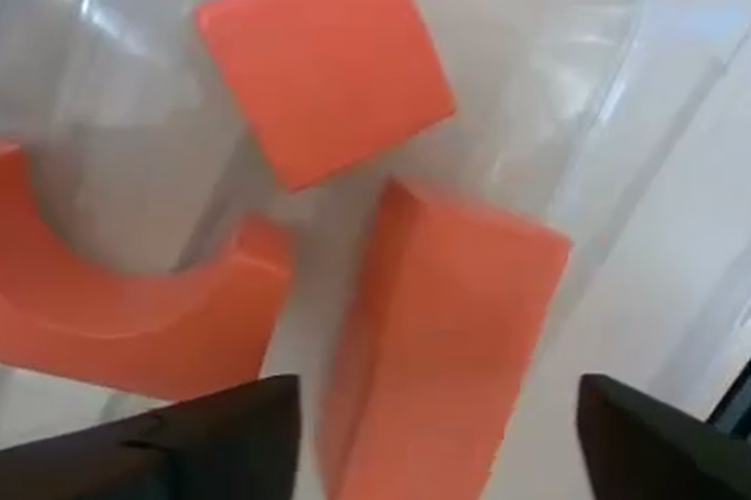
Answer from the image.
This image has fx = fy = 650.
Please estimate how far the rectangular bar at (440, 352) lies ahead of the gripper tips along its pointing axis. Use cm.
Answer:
Around 1.1 centimeters forward.
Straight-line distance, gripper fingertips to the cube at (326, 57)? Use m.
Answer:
approx 0.058 meters
